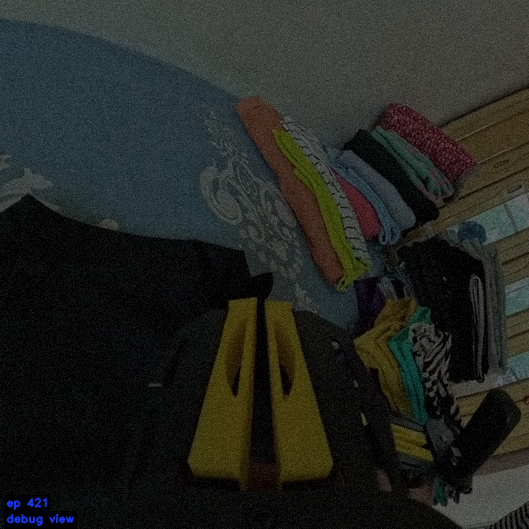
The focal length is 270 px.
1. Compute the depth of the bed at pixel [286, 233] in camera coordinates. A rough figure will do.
54 cm
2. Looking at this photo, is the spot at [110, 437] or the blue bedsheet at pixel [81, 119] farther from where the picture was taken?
the blue bedsheet at pixel [81, 119]
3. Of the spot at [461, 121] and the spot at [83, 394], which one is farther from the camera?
the spot at [461, 121]
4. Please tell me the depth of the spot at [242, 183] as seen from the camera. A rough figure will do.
49 cm
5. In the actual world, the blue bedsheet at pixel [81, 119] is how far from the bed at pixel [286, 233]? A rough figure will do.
39 cm
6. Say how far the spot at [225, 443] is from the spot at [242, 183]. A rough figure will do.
47 cm
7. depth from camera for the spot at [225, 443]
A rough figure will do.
6 cm
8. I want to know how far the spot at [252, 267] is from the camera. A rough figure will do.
40 cm
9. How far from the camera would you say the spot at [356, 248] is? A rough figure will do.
55 cm
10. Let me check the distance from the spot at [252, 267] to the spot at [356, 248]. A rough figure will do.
25 cm
